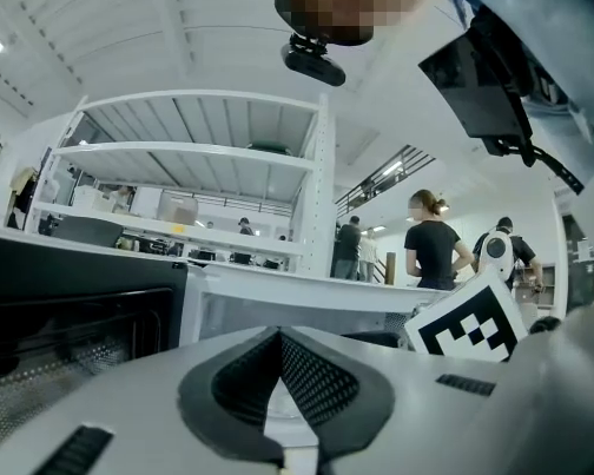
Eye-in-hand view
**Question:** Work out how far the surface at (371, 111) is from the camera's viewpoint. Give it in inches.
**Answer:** 65.7 in

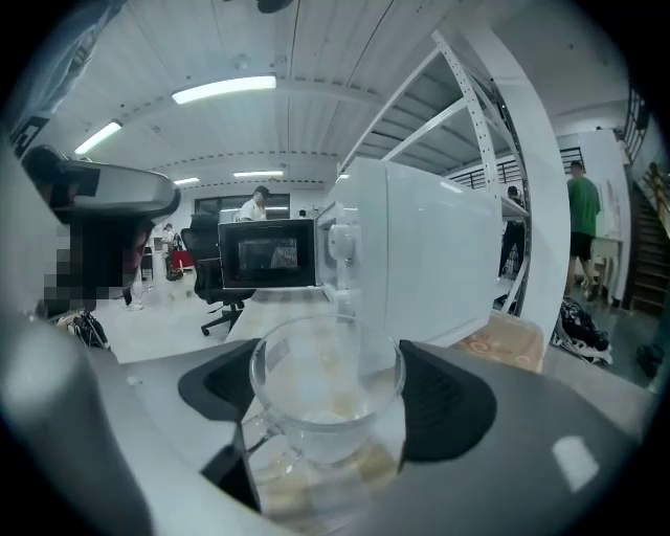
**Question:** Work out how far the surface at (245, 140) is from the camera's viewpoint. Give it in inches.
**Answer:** 93.8 in

